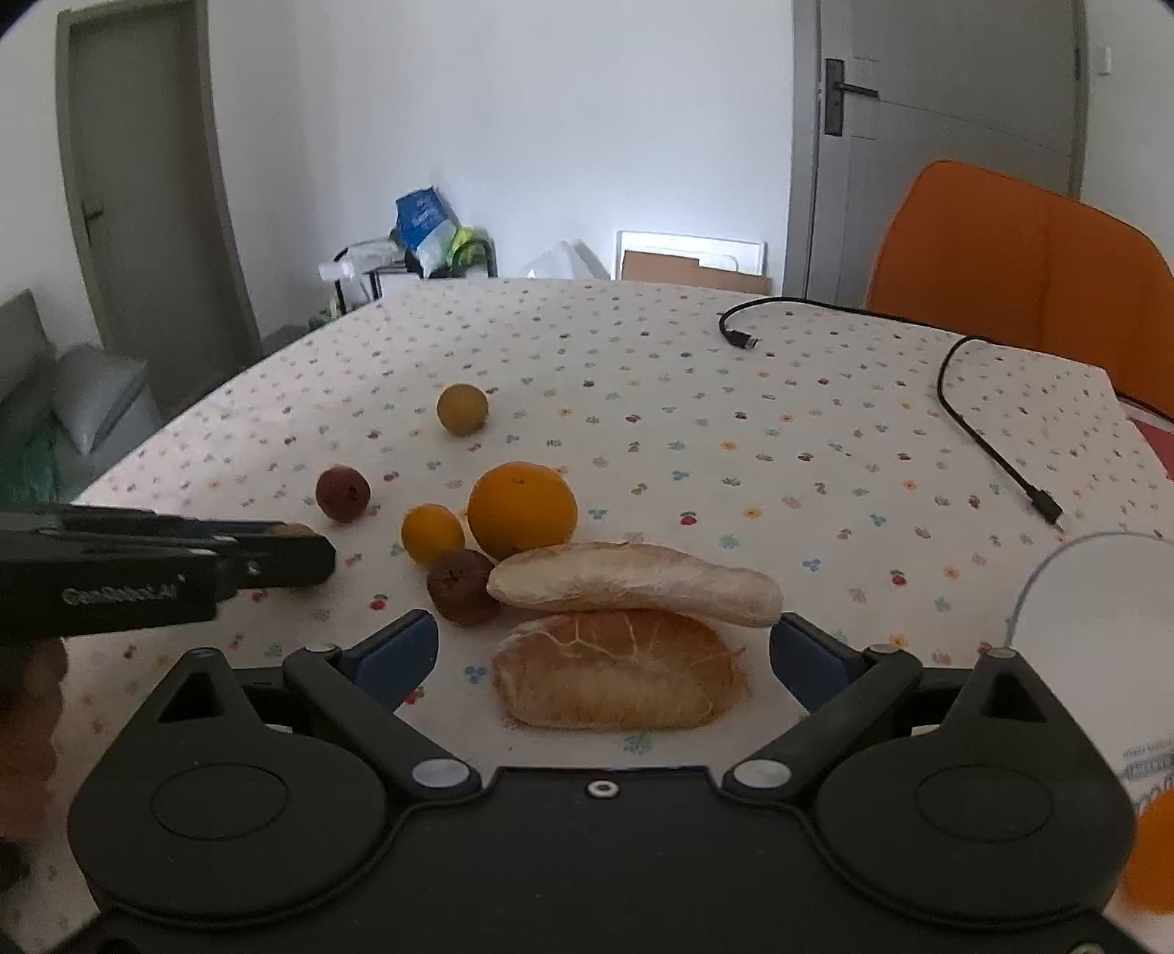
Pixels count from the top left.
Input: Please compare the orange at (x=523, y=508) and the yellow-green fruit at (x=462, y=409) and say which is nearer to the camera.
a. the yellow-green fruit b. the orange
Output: b. the orange
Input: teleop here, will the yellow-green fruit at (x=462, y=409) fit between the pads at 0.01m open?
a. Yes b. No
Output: b. No
